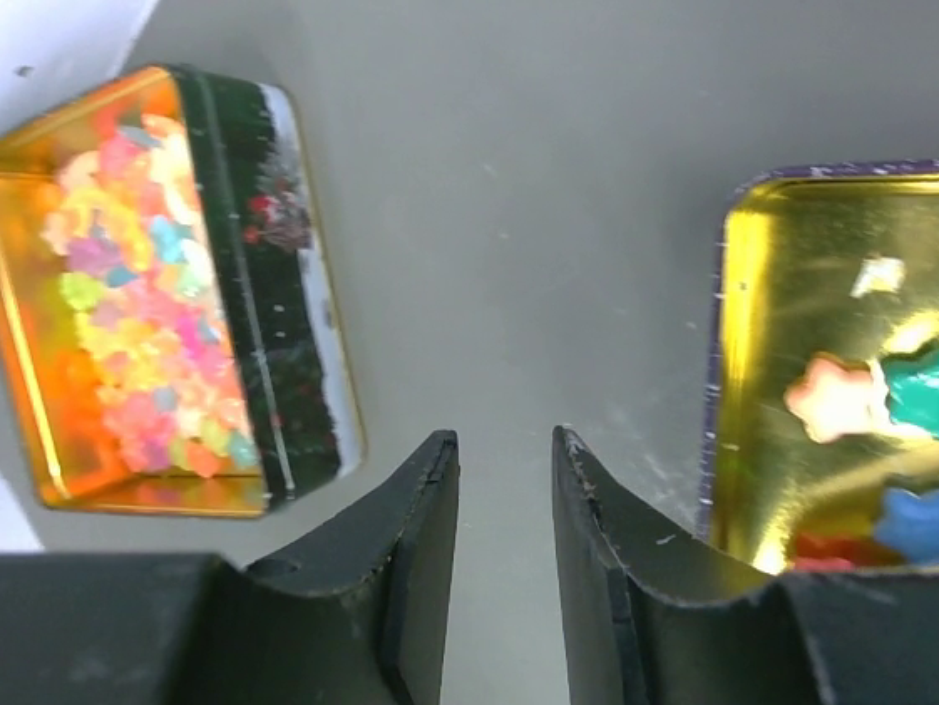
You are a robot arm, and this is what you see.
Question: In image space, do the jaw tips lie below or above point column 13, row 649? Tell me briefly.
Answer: The jaw tips appear above point column 13, row 649 in the image.

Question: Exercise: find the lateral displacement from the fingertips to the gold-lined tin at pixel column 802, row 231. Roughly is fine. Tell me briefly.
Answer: Should be 85 millimeters right.

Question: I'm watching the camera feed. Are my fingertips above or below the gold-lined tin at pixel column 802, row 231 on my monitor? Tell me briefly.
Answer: The fingertips appear below the gold-lined tin at pixel column 802, row 231 in the picture.

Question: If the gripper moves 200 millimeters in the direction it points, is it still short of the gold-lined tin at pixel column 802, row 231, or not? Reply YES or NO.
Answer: NO

